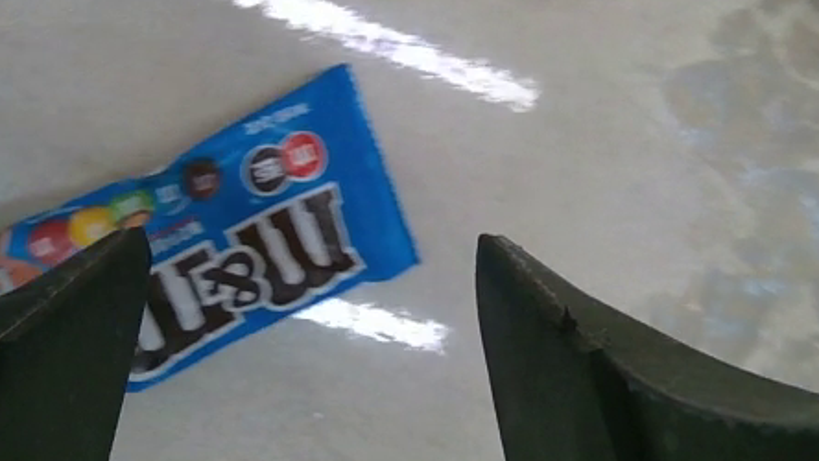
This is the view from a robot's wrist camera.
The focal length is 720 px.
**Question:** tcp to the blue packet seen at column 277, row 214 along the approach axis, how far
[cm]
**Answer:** 3.4 centimeters

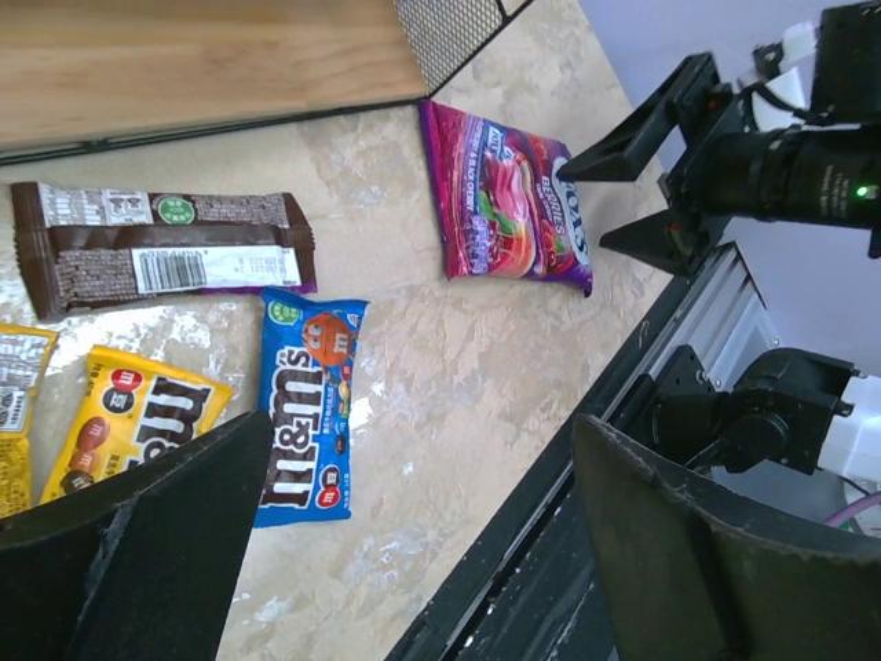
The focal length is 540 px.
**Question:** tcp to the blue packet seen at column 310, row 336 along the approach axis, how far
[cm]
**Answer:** 11.4 centimeters

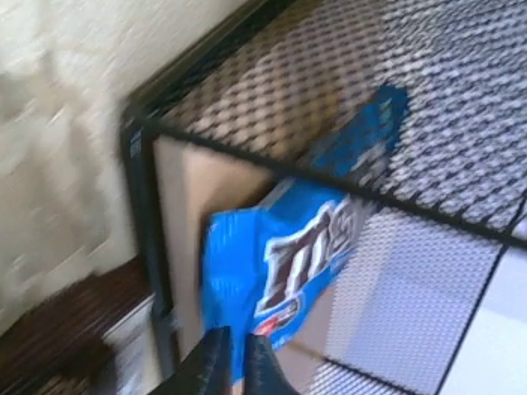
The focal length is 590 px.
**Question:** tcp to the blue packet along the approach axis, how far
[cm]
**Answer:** 2.3 centimeters

